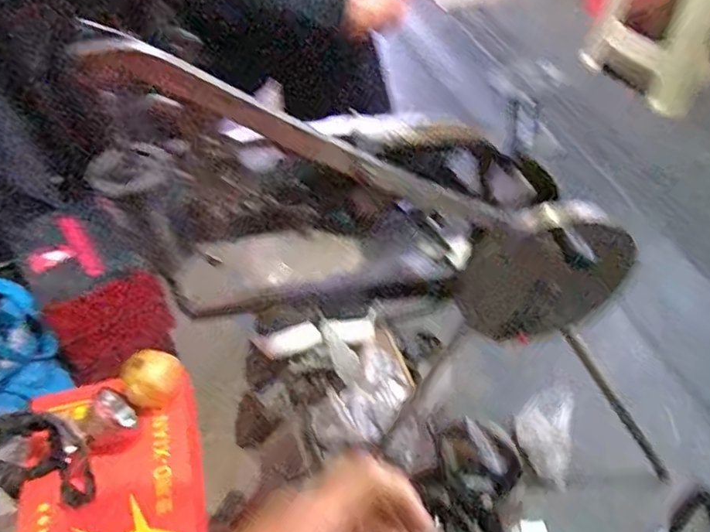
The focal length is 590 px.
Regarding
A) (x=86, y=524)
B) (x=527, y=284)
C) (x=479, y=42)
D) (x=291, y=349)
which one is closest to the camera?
(x=527, y=284)

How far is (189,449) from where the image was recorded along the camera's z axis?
0.780 meters

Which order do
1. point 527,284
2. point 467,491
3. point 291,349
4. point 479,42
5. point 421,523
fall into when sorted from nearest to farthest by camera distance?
point 421,523
point 527,284
point 467,491
point 291,349
point 479,42

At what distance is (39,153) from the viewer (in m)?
0.958

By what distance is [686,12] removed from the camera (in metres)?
1.349

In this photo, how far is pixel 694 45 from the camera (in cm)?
136.0

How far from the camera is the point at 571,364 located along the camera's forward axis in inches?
34.04

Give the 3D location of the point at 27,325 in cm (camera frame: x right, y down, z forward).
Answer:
(-43.9, 8.0, 80.2)

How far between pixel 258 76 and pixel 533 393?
0.656 m

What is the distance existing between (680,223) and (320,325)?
0.977 metres

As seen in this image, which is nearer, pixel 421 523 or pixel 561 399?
pixel 421 523

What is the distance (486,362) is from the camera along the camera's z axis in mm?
867

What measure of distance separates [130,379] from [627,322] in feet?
3.370

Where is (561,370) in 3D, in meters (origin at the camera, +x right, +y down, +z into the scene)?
(0.306, 0.156, 0.866)

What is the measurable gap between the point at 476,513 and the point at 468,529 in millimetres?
23

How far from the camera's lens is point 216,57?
0.922 meters

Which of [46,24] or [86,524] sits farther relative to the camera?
[46,24]

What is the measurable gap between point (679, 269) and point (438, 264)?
3.127 feet

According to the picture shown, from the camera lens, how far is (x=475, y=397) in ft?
2.870

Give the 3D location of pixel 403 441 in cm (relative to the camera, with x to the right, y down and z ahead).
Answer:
(6.8, 24.5, 81.6)

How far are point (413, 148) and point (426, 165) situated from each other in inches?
0.77

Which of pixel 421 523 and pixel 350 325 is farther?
pixel 350 325

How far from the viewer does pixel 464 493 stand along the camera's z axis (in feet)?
2.526
